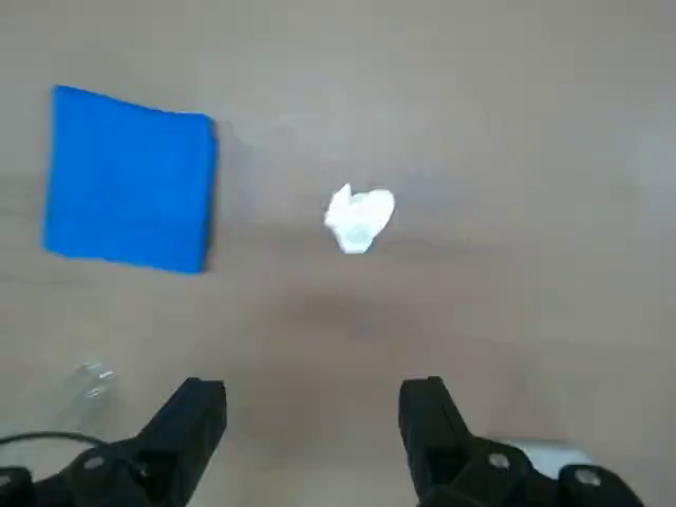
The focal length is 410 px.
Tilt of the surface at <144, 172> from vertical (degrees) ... 87°
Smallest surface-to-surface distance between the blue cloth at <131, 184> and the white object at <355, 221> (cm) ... 13.5 centimetres
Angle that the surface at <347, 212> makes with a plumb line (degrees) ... 89°
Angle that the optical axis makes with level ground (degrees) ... 80°
